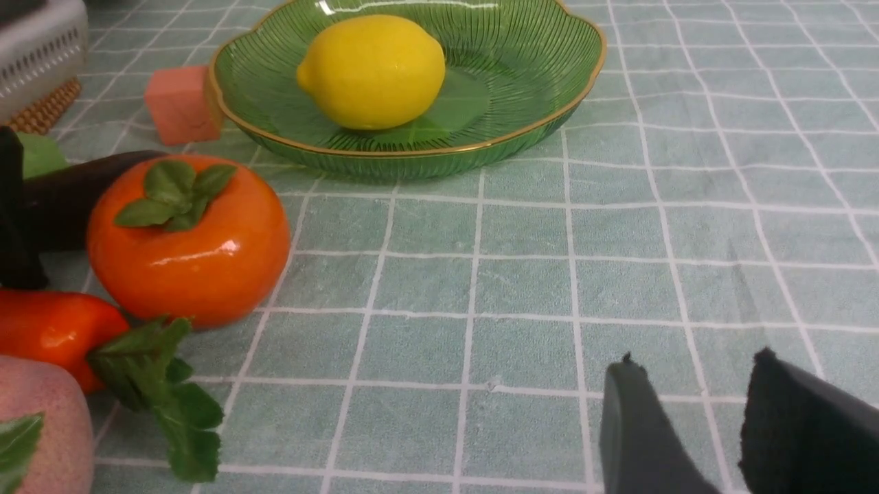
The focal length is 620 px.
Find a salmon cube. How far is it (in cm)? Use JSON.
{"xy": [182, 102], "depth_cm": 38.8}
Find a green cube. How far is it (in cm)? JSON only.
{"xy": [38, 154], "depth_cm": 34.9}
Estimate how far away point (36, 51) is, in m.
0.206
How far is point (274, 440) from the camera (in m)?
0.251
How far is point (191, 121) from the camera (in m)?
0.400
